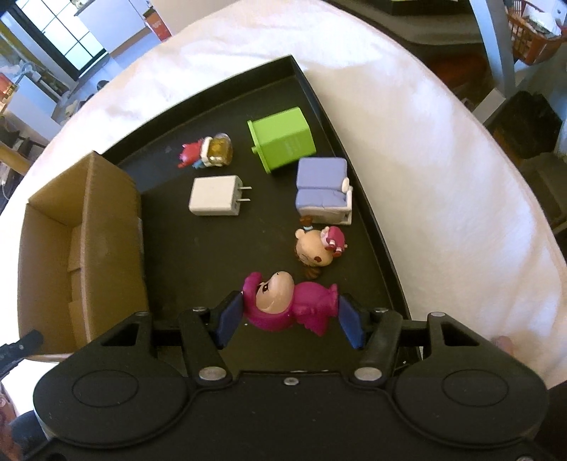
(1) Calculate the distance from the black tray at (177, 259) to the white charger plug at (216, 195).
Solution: 7.4 centimeters.
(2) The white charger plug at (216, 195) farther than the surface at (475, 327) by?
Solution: 7.2 centimeters.
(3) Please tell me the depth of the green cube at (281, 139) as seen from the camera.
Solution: 20.1 centimeters.
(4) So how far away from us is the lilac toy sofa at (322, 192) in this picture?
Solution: 18.5 centimeters.
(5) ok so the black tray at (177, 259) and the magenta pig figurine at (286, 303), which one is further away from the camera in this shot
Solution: The black tray.
